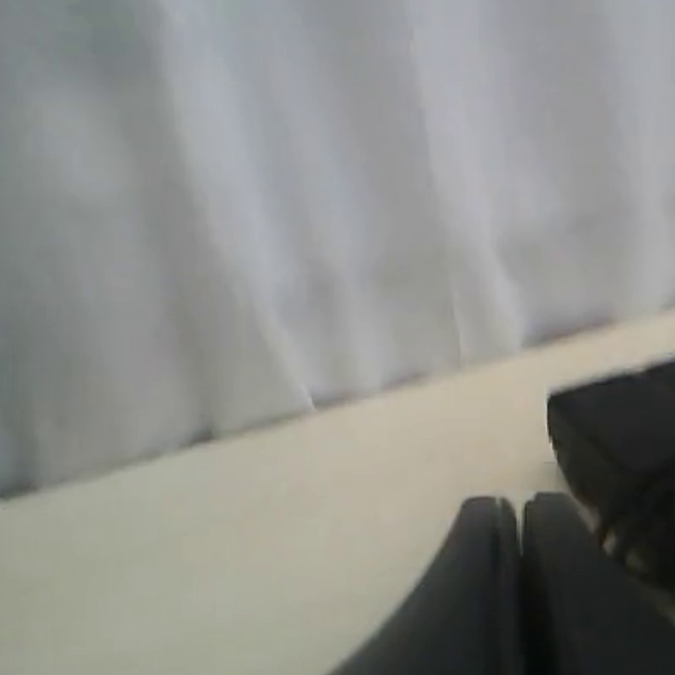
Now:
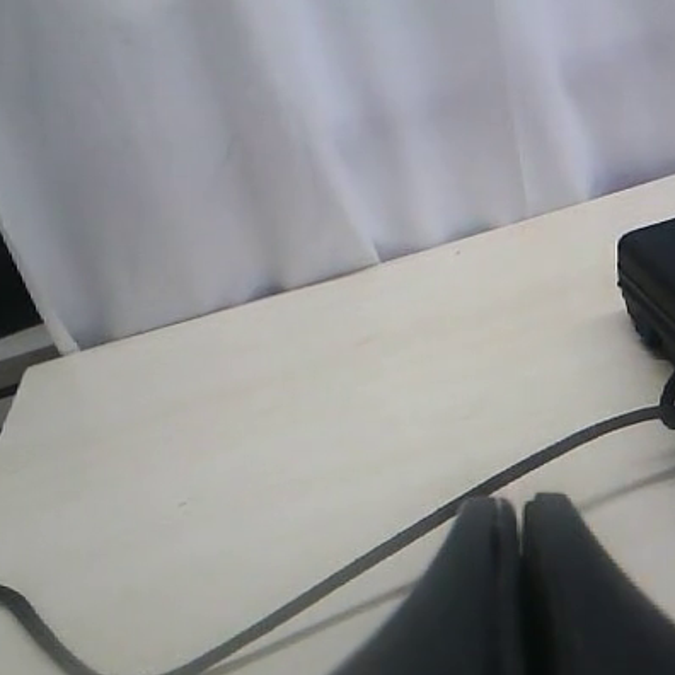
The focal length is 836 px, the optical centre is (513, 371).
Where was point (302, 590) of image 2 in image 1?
out of view
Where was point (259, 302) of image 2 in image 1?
[190, 450]
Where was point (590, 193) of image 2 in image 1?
[522, 346]
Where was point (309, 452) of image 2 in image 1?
[233, 611]
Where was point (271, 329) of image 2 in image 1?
[202, 480]
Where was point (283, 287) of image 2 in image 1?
[215, 435]
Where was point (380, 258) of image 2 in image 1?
[316, 405]
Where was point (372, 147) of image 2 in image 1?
[312, 303]
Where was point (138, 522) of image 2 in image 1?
out of view
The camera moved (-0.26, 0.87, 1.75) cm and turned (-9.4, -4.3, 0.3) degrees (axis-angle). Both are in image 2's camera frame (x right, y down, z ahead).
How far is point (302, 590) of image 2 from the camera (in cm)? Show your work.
Same point in image 1: out of view, so can't triangulate
Estimated depth ≈ 38.3 cm
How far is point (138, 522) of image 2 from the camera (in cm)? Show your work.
Same point in image 1: out of view, so can't triangulate
Estimated depth ≈ 44.6 cm
